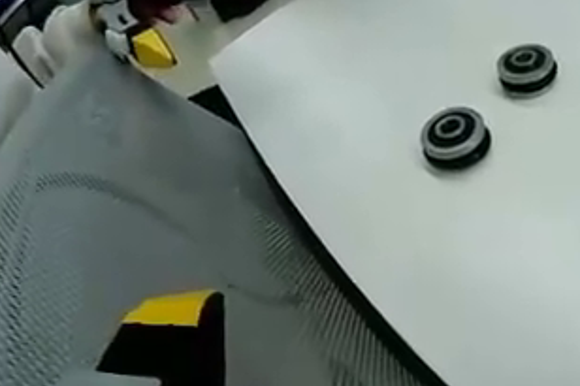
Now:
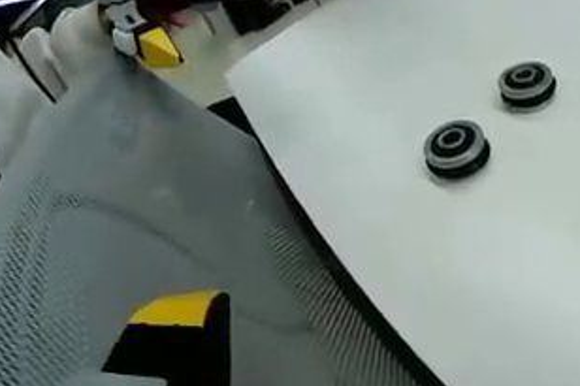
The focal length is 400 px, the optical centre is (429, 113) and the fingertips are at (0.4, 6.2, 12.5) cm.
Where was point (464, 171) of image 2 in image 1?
[463, 162]
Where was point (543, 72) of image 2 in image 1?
[543, 55]
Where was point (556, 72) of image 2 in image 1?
[557, 56]
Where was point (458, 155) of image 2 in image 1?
[457, 145]
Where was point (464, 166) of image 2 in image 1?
[463, 157]
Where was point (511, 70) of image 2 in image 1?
[510, 53]
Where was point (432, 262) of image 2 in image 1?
[432, 259]
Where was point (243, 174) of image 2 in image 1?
[230, 164]
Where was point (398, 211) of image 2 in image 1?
[394, 203]
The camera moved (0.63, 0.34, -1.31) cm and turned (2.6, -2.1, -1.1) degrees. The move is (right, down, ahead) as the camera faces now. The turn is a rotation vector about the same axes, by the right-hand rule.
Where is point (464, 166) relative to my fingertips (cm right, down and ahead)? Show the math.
Match in image 1: (463, 157)
Lens distortion: small
Corrected for the turn = (463, 157) rotated by (-2.6, 2.1, 1.1) degrees = (477, 176)
Shift in x = 477 - 464 = 13 px
Pixels from centre = 477 - 429 = 48 px
Depth = (focal length · move right - pixels from centre · move ahead) / shift = (400 · 0.63 - 48 · (-1.31)) / 13 = (252 - (-62.88)) / 13 = 314.88 / 13 = 24.2 cm
Right of the camera = (x - centre x) · depth / focal length = (464 - 429) · 24.2 / 400 = 2.1 cm
Down from the camera = (y - centre y) · depth / focal length = (166 - 113) · 24.2 / 400 = 3.2 cm
Offset = (right, down, depth) - fingertips = (2.1, 3.2, 24.2) - (0.4, 6.2, 12.5) = (1.7, -3.0, 11.7) cm
Between the fingers? no
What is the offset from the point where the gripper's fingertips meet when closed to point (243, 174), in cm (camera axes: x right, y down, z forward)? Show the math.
Match in image 1: (230, 164)
Lens distortion: too large to triangulate
Depth ≈ 32.8 cm
Right of the camera ≈ -16.7 cm
Down from the camera ≈ 5.4 cm
Offset = (right, down, depth) - fingertips = (-16.7, 5.4, 32.8) - (0.4, 6.2, 12.5) = (-17.1, -0.8, 20.3) cm
Between the fingers? no
